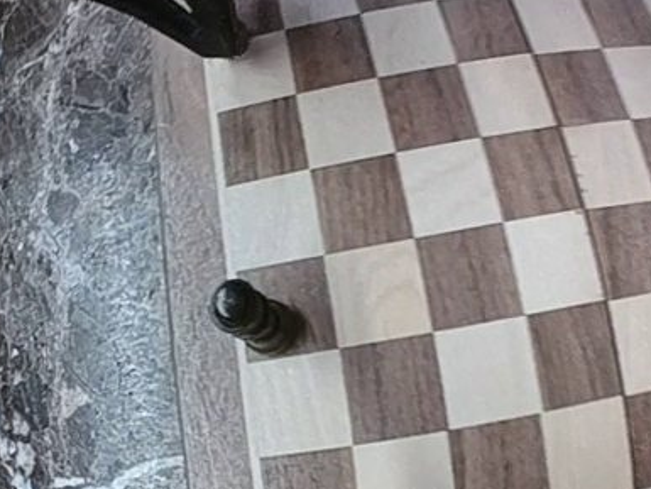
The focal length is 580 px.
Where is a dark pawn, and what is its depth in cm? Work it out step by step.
Position in the image: (254, 318)
Edge pixels: (244, 338), (267, 299)
Size in the image = √((267 - 244)² + (338 - 299)²) = 45 px
Physical size ≈ 1.2 cm
Distance from the camera = focal length × physical size / size in the image = 580 × 1.2 / 45 = 15.5 cm
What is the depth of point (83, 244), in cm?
23.5
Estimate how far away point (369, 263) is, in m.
0.18
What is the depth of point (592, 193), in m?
0.17
